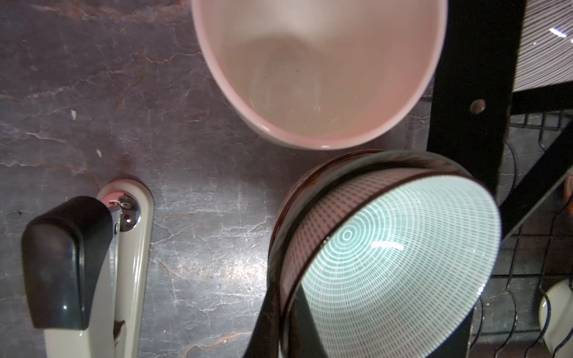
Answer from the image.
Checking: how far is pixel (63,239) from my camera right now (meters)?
Close to 0.097 meters.

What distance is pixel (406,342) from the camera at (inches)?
4.7 inches.

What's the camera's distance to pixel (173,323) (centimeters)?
Looks like 17.1 centimeters.

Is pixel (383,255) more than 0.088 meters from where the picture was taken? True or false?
true

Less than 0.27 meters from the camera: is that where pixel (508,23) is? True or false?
true

